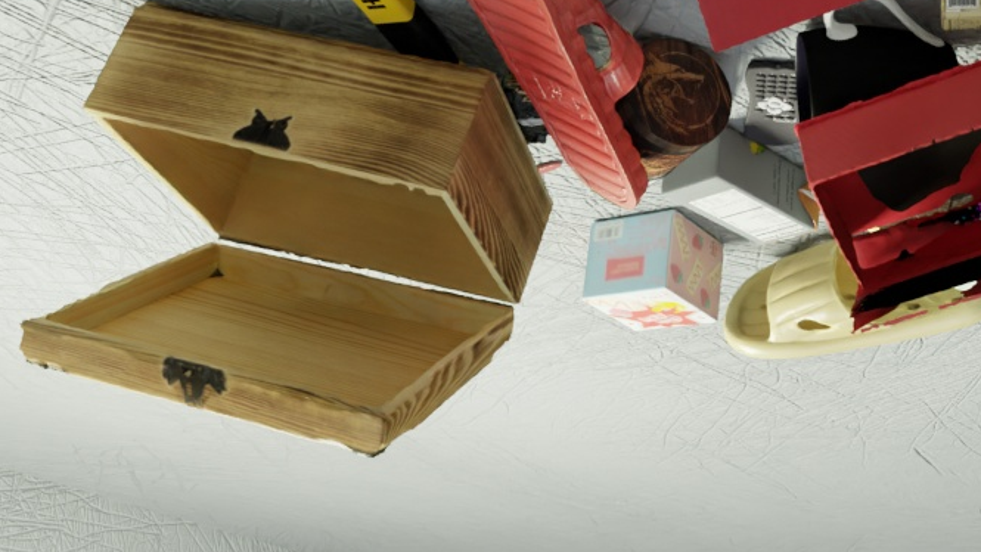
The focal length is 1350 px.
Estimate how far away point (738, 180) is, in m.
1.071
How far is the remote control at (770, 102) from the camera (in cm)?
101.1
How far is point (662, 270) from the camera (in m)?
1.204
